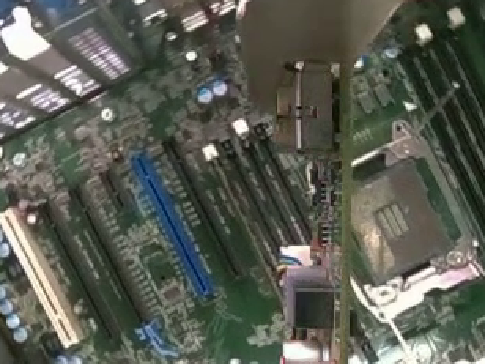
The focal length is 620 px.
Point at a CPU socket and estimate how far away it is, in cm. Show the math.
Position in the image: (410, 205)
Edge pixels: (358, 297), (472, 235)
Span in pixels = √((472 − 358)² + (297 − 235)²) = 130 px
Physical span ≈ 7.5 cm
Depth = focal length × physical span / span in pixels = 620 × 7.5 / 130 = 35.8 cm
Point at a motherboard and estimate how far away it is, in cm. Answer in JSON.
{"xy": [134, 338], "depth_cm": 36.7}
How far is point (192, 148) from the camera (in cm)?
36.1
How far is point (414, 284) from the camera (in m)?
0.358
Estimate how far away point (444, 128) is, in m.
0.356
